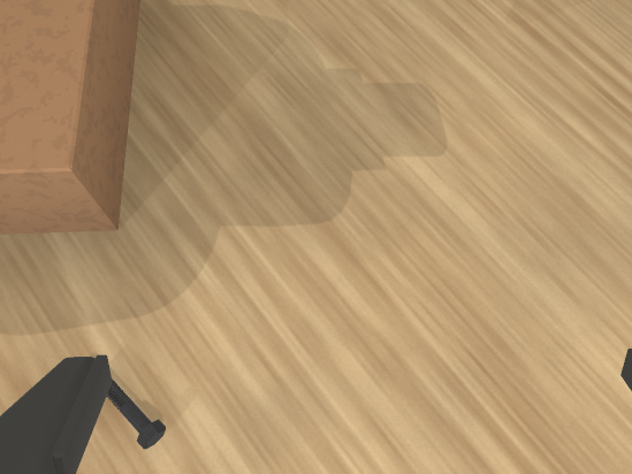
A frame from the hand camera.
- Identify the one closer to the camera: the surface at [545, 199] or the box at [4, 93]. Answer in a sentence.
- Checking the surface at [545, 199] against the box at [4, 93], the one with less depth is the box at [4, 93].
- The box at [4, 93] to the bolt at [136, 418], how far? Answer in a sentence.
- distance from the box at [4, 93] to the bolt at [136, 418] is roughly 4.2 in
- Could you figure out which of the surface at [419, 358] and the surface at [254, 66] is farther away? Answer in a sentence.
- Looking at the surface at [419, 358] and the surface at [254, 66], the one further back is the surface at [254, 66].
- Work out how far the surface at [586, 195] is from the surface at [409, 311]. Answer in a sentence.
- The distance separating the surface at [586, 195] and the surface at [409, 311] is roughly 3.1 in.
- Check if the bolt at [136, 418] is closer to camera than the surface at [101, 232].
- Yep.
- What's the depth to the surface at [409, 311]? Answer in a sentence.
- The surface at [409, 311] appears at a camera distance of 8.4 in.
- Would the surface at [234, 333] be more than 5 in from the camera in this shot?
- Yep.
